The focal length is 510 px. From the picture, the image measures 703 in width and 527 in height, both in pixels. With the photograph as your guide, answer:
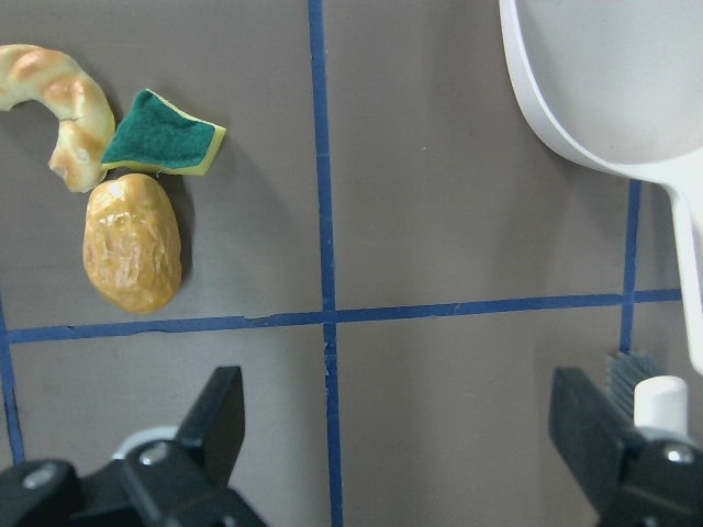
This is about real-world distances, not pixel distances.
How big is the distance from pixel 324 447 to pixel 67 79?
1.025 feet

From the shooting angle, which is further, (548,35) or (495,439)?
(495,439)

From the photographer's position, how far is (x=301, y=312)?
382 millimetres

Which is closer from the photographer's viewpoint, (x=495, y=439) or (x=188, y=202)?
(x=188, y=202)

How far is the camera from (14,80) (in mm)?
314

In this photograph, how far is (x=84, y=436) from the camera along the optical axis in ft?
1.23

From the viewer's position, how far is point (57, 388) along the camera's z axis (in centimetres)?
37.1

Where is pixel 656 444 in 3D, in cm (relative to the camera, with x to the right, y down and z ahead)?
(6.0, 3.6, 10.1)

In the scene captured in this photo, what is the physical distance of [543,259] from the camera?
39.7 cm

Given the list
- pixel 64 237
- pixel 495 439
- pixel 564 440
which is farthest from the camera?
pixel 495 439

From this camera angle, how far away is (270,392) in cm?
38.6

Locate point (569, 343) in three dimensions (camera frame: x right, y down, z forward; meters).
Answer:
(0.170, 0.065, 0.405)

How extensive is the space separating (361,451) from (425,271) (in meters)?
0.15

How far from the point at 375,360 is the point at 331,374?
3.5 centimetres

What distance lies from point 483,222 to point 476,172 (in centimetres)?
3.8

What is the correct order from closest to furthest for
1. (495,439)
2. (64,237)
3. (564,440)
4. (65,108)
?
1. (564,440)
2. (65,108)
3. (64,237)
4. (495,439)

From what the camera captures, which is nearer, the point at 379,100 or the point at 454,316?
the point at 379,100

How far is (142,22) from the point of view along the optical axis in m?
0.35

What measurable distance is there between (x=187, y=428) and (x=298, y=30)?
1.053ft

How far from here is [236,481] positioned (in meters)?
0.39

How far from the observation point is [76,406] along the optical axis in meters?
0.37

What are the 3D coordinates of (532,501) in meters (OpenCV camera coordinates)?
(0.143, 0.195, 0.413)

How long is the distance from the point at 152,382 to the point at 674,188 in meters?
0.41
